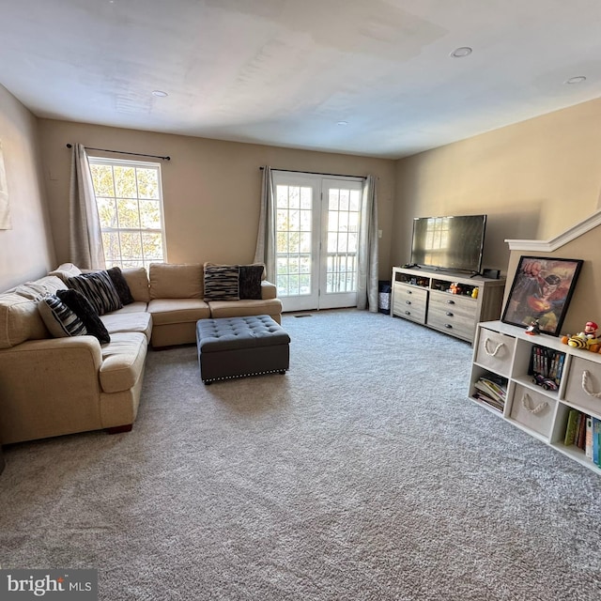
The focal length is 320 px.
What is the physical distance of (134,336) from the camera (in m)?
2.56

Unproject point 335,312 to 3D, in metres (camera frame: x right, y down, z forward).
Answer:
(0.58, 0.19, 5.34)

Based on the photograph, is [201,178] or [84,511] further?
[201,178]

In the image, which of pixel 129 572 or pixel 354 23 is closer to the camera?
pixel 129 572

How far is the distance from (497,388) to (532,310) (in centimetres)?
62

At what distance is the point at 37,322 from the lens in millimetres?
1971

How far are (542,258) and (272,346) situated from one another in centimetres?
215

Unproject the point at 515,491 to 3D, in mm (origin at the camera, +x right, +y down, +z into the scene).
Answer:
(1092, 972, 1636)

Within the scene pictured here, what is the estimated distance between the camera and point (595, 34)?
1.95m

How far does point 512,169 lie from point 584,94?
3.00 feet

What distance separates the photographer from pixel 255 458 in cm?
184

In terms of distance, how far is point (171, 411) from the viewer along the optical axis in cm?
231

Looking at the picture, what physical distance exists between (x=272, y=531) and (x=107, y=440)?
1241 mm

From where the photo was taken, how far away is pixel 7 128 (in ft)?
9.29

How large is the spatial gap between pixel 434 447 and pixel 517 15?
253cm

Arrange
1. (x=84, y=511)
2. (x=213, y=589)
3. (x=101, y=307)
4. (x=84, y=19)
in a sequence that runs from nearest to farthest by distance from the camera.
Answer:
(x=213, y=589), (x=84, y=511), (x=84, y=19), (x=101, y=307)

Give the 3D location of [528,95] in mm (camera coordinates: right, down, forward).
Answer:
(2025, -1825, 2859)

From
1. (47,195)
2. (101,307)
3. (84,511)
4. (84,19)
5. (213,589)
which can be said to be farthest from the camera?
(47,195)

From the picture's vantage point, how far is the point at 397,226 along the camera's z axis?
558 centimetres

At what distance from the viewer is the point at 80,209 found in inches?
150

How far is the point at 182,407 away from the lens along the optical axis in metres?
2.38

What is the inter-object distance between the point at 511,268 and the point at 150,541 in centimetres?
287

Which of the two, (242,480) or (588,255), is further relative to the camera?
(588,255)
